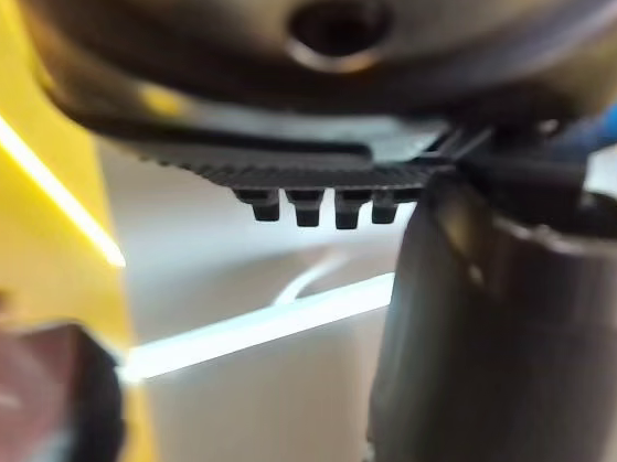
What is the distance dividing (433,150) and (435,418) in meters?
0.048

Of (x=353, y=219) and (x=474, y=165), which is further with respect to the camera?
(x=353, y=219)

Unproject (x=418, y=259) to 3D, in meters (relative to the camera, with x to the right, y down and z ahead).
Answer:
(0.021, 0.006, 0.061)

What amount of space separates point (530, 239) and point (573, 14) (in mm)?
29

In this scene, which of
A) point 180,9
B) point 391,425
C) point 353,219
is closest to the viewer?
point 180,9

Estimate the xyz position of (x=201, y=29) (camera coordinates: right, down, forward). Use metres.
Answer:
(-0.013, -0.025, 0.044)

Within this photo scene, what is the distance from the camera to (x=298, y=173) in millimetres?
74

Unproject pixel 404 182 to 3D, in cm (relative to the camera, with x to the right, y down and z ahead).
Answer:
(2.3, -1.1, 7.6)

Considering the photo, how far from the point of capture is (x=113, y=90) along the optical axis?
0.051 m

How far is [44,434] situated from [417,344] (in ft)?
0.696

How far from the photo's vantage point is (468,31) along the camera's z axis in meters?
0.043

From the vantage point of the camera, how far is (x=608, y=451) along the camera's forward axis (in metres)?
0.048

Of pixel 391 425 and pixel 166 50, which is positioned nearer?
pixel 166 50

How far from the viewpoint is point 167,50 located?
0.046m

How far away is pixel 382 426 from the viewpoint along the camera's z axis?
0.235ft

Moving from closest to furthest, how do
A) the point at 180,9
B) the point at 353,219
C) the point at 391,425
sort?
the point at 180,9
the point at 391,425
the point at 353,219

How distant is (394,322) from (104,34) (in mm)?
67

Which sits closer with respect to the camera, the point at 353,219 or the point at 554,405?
the point at 554,405

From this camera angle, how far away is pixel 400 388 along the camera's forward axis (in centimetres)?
6.5

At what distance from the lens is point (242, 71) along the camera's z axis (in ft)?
0.155

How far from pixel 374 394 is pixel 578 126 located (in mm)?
67

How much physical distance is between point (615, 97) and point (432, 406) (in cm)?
5.8

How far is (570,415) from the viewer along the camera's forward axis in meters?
0.047
